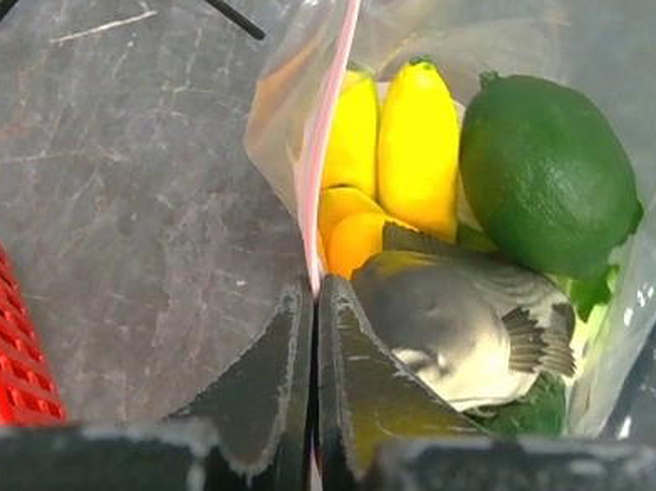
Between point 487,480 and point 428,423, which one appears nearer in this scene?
point 487,480

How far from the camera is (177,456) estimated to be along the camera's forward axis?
0.034 metres

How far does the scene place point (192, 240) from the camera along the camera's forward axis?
432 millimetres

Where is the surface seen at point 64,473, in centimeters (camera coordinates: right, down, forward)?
(-1.2, 1.0, 3.3)

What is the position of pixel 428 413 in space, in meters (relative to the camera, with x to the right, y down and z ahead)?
(0.011, 0.018, 0.081)

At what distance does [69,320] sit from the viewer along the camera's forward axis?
1.365ft

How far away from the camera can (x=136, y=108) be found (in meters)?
0.447

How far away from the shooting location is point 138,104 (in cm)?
44.7

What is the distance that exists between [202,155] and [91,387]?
5.90 inches

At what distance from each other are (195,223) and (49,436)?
405 millimetres

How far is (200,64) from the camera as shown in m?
0.456

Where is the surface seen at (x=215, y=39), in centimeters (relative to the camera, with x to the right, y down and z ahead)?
(-7.3, -13.4, 46.1)

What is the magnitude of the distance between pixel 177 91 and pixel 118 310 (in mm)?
141

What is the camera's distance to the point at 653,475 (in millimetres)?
33

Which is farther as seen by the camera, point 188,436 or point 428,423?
point 428,423

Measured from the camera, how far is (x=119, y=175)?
43.7cm

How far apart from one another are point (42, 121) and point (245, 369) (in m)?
0.393

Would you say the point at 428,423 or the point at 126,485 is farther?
the point at 428,423

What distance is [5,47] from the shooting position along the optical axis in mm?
449

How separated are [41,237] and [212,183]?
0.105 meters

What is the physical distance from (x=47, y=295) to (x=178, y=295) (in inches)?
2.94
